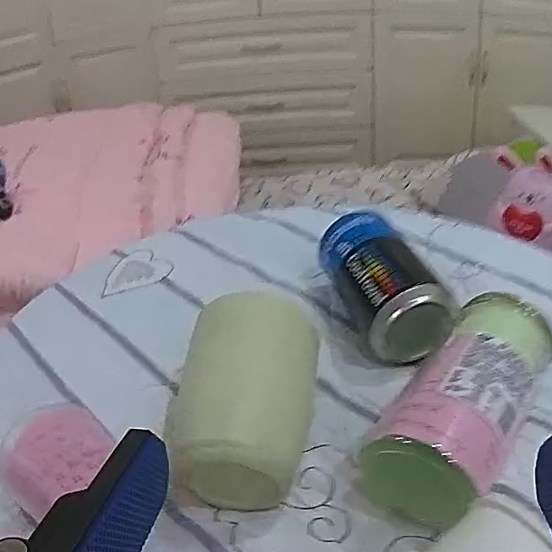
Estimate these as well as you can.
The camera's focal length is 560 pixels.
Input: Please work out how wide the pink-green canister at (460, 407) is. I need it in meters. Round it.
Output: It measures about 0.06 metres.
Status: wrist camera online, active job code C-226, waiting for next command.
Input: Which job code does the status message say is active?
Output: The active job code is C-226.
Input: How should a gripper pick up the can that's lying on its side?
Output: Grip it gently across its round sides so it doesn't roll away or get dented.
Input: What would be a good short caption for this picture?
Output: Containers lying on a striped tablecloth
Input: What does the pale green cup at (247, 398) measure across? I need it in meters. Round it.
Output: 0.08 metres or so.
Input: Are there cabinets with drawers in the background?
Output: Yes, there are.
